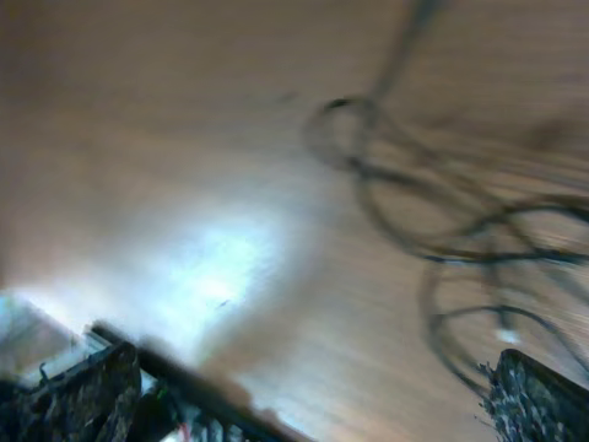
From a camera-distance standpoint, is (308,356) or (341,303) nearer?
(341,303)

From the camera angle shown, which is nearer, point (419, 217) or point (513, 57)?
point (513, 57)

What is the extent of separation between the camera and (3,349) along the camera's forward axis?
2.330 m

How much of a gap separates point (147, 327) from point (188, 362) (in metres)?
0.081

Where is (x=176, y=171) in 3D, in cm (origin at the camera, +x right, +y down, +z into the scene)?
(-12.7, -5.4, 44.1)

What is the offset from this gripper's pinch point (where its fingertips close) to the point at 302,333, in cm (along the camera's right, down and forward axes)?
(0.2, 7.6, 29.9)

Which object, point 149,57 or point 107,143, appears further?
point 107,143

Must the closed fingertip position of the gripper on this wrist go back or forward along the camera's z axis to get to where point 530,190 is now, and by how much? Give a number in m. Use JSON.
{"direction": "forward", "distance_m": 0.150}

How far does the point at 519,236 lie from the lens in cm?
25.6

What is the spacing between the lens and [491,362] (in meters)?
0.289

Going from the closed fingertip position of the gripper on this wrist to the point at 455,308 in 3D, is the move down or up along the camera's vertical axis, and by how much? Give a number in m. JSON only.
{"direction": "down", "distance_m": 0.032}

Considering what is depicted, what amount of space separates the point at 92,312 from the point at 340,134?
1.730ft

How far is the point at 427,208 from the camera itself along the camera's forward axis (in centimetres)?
28.8

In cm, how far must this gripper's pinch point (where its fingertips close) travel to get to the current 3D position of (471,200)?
21.5

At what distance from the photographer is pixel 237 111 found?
1.214ft

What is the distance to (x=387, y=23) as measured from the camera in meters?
0.272

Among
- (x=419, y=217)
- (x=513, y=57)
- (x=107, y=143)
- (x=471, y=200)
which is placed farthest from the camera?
(x=107, y=143)

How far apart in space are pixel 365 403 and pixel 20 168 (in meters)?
0.632

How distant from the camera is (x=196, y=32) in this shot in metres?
0.375

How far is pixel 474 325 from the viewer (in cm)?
28.9

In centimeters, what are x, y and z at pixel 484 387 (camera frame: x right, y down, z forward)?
(14.7, 12.8, 29.7)

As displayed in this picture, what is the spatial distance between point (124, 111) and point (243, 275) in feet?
0.773

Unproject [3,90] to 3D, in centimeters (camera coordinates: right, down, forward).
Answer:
(-43.8, -19.7, 62.5)

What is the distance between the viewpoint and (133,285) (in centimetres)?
55.3

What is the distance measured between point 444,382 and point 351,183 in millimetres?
179

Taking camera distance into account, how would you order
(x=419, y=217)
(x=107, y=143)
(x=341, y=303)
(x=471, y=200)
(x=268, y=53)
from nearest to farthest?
(x=471, y=200) < (x=419, y=217) < (x=268, y=53) < (x=341, y=303) < (x=107, y=143)

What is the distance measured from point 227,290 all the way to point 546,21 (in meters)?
0.367
